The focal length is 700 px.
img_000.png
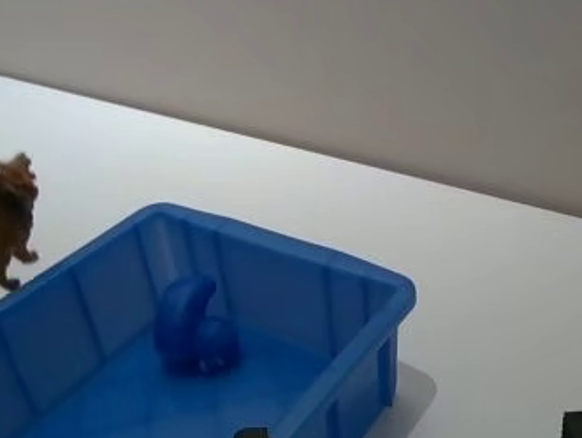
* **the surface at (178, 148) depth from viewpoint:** 64.7 cm
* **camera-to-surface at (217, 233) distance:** 40.1 cm
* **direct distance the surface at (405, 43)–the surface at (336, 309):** 25.0 cm
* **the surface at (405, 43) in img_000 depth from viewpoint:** 53.4 cm
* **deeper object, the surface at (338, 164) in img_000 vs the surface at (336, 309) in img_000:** the surface at (338, 164) in img_000
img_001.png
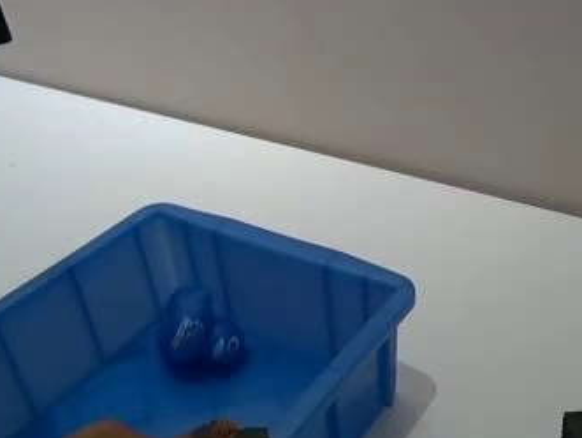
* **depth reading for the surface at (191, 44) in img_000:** 65.8 cm
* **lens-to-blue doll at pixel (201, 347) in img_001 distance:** 38.9 cm
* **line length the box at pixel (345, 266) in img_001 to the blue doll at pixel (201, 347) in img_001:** 9.5 cm
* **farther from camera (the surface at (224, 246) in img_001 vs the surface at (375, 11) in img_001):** the surface at (375, 11) in img_001
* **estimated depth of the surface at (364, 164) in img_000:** 60.2 cm
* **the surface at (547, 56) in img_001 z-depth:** 47.2 cm
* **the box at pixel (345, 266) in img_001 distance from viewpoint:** 35.9 cm
